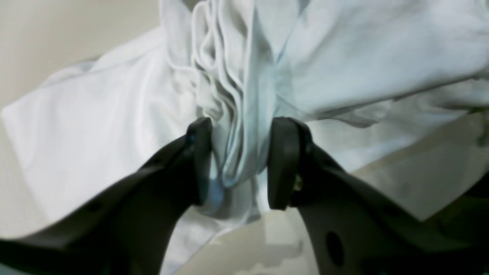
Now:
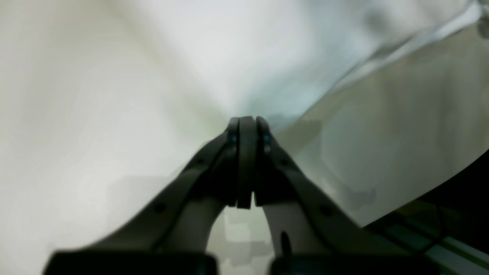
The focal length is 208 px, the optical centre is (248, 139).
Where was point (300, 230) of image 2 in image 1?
on the gripper
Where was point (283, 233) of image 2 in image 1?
on the gripper
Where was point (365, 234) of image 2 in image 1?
on the gripper
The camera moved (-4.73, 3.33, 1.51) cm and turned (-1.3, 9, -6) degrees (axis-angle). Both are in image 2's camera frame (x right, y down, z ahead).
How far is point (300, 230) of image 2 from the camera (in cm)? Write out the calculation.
In image 1: it moves with the camera, so can't triangulate
Depth by eye ≈ 6.5 cm
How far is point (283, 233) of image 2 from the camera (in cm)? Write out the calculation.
In image 1: it moves with the camera, so can't triangulate
Depth by eye ≈ 8.1 cm
